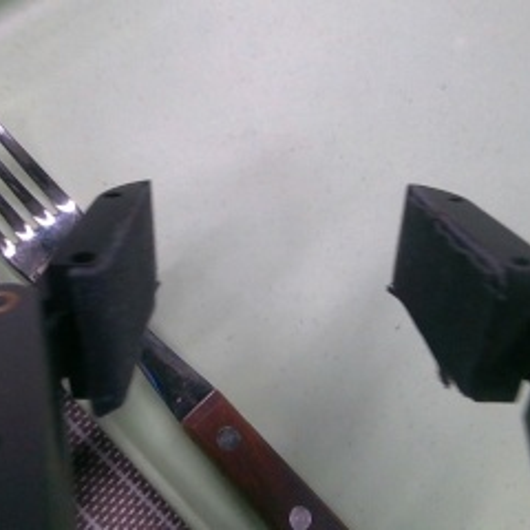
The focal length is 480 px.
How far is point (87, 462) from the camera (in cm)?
12.5
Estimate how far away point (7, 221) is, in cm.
13.2
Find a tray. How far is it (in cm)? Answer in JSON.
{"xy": [288, 107], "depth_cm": 15.5}
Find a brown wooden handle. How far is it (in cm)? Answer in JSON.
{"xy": [281, 497], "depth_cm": 12.3}
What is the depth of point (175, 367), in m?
0.129
